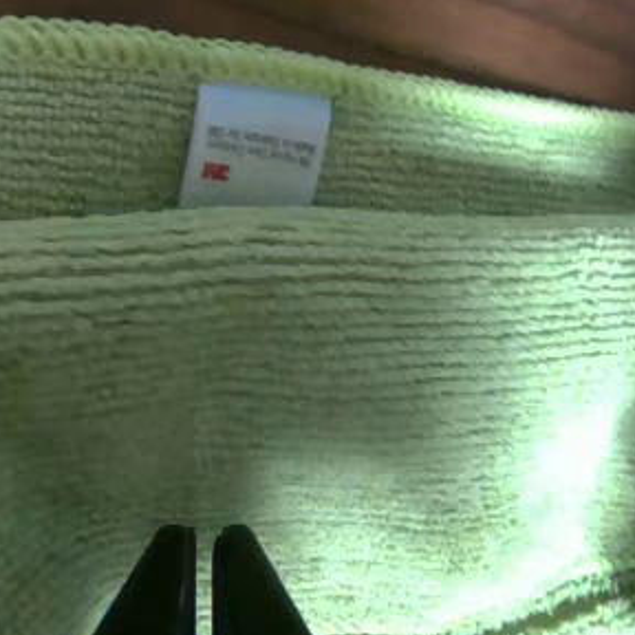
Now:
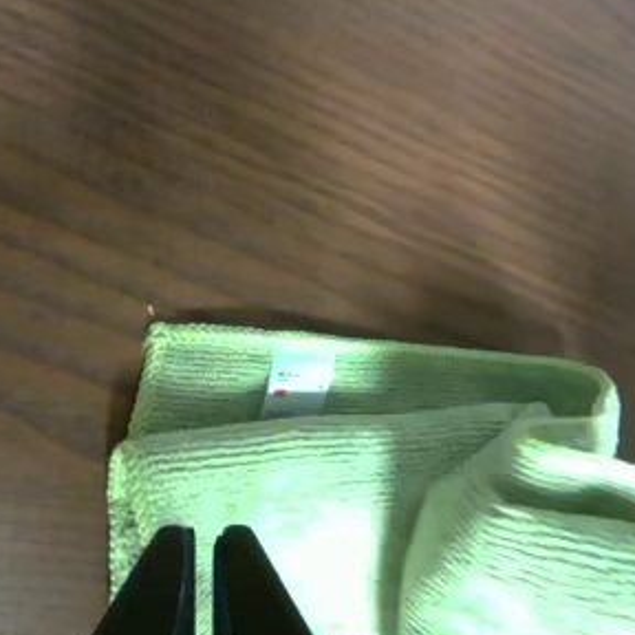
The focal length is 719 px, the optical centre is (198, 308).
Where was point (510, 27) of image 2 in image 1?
out of view
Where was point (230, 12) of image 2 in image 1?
out of view
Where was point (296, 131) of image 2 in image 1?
out of view
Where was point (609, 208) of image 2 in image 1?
out of view
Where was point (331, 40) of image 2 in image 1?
out of view
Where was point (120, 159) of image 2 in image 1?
out of view
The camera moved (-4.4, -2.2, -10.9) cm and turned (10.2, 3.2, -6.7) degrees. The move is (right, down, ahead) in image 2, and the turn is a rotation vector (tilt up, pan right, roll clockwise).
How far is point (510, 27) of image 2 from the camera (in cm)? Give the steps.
Same point in image 1: out of view, so can't triangulate
Depth ≈ 24.2 cm
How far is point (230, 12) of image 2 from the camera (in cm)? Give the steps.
Same point in image 1: out of view, so can't triangulate
Depth ≈ 19.8 cm
